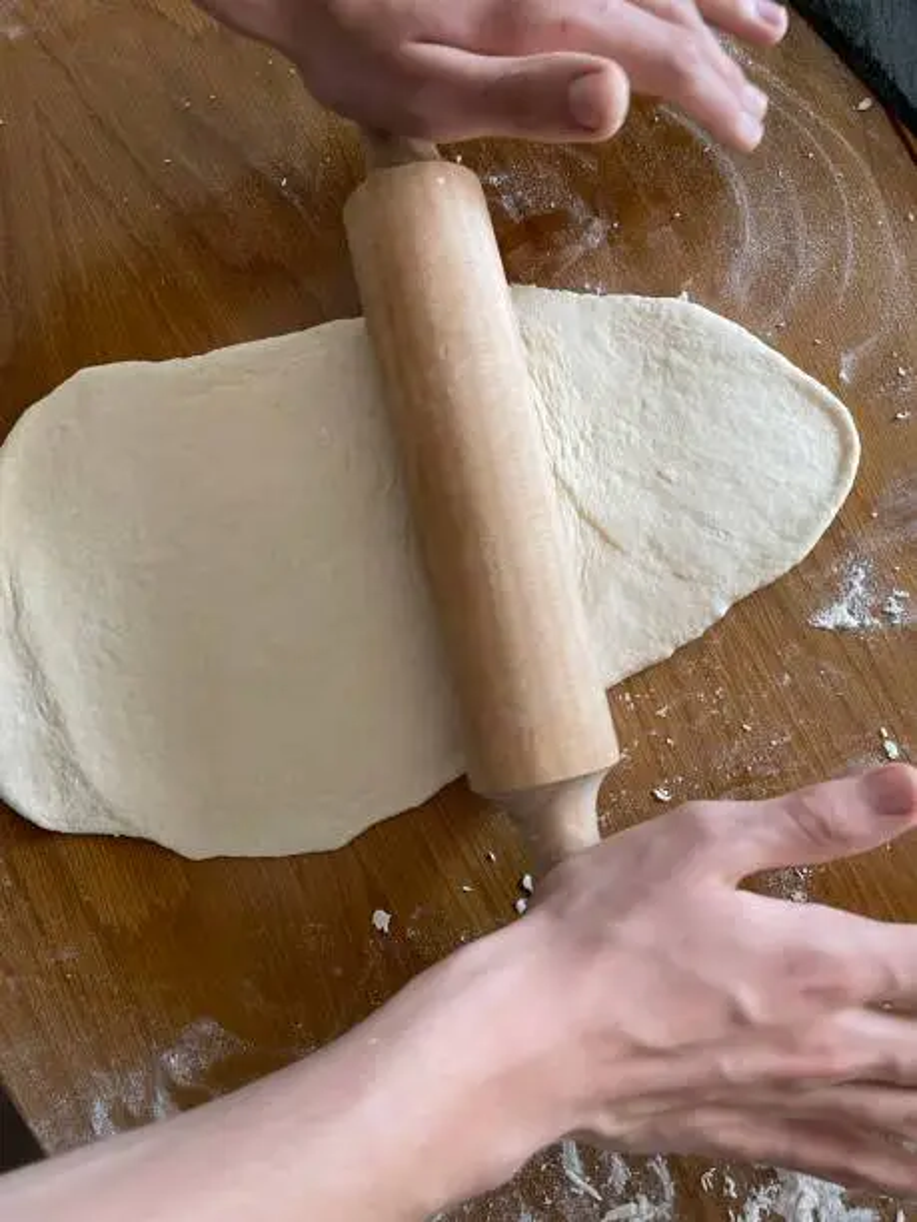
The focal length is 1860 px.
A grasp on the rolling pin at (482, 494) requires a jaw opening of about 5.0 centimetres.
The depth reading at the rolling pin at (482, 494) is 68.0 centimetres.
